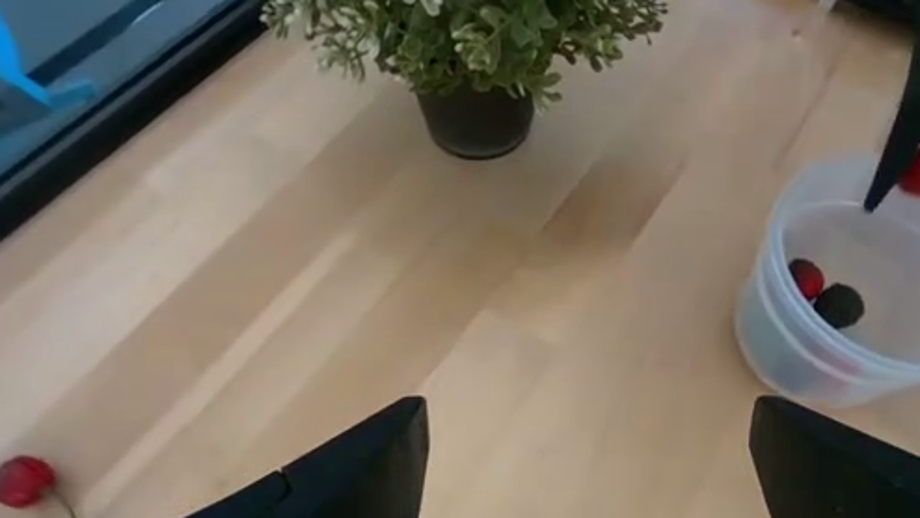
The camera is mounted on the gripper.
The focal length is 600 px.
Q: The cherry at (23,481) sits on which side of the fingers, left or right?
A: left
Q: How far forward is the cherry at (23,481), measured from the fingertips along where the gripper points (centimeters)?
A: Looks like 11.9 cm.
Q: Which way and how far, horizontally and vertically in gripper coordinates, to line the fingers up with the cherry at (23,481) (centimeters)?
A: Move 22.4 cm left and 9.5 cm down.
